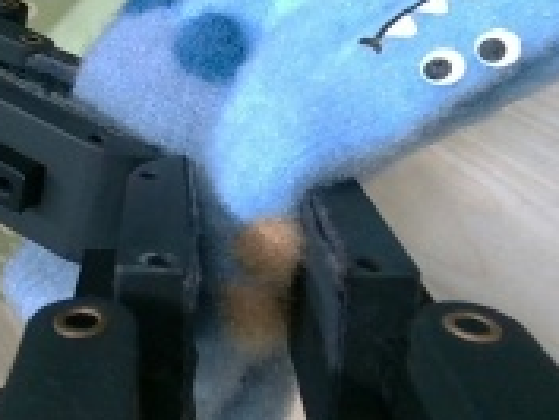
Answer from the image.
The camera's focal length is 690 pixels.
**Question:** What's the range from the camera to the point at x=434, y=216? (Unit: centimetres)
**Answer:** 25.8

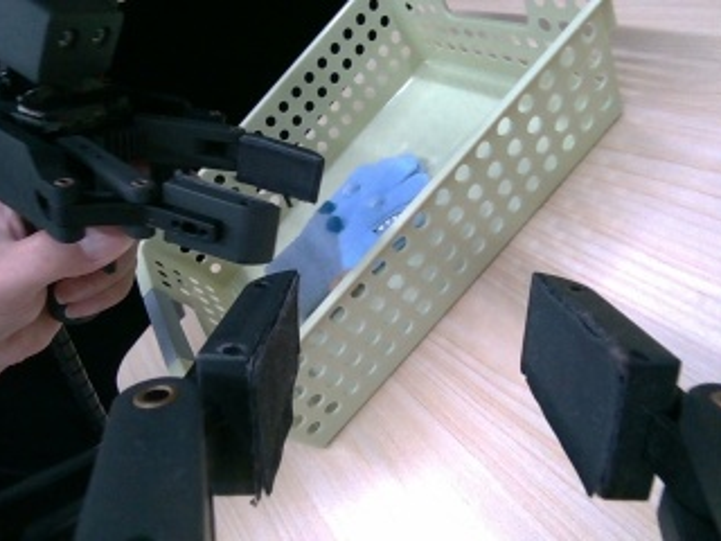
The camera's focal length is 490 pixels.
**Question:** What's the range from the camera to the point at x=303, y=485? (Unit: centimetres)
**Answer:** 28.4

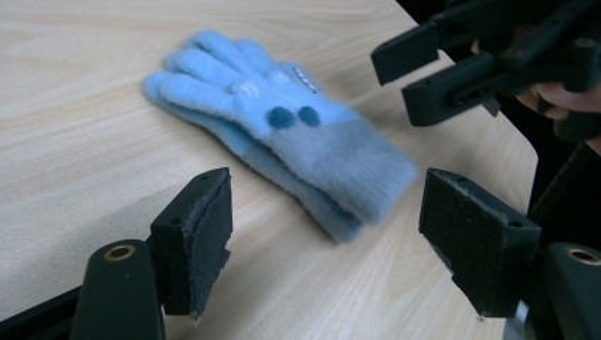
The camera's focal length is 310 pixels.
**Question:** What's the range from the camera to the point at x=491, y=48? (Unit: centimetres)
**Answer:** 18.2

